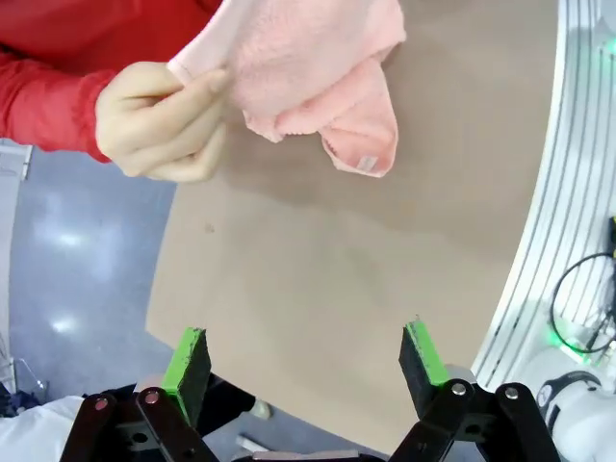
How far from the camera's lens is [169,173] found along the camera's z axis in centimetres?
25.6

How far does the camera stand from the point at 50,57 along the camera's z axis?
366 mm

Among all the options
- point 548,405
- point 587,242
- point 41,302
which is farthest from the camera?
point 41,302

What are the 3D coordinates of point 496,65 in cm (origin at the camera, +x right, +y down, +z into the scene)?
(30.0, -27.1, 45.2)

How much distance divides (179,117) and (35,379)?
3.518m

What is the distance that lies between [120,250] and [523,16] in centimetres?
212.4

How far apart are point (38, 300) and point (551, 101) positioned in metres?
3.275

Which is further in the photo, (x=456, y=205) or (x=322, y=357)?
(x=322, y=357)

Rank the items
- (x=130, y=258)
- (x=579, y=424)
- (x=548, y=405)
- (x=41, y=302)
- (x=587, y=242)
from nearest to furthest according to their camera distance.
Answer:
(x=579, y=424)
(x=548, y=405)
(x=587, y=242)
(x=130, y=258)
(x=41, y=302)

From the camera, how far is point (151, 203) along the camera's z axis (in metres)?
1.789

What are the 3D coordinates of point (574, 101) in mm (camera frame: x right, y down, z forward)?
(539, -273, 519)

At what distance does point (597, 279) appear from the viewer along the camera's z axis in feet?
1.668

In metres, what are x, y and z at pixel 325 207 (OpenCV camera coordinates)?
(0.029, -0.046, 0.546)

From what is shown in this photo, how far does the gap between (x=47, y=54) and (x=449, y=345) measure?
74.5cm

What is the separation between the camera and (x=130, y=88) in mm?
222

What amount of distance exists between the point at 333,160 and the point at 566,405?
0.526m

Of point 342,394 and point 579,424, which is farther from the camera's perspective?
point 342,394

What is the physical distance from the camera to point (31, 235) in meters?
2.293

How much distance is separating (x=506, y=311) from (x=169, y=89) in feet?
2.097

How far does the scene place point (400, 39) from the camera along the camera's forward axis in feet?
1.530

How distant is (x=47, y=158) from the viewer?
7.382 ft

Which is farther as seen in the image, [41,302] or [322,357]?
[41,302]

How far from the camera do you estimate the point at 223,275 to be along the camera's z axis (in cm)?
60.6
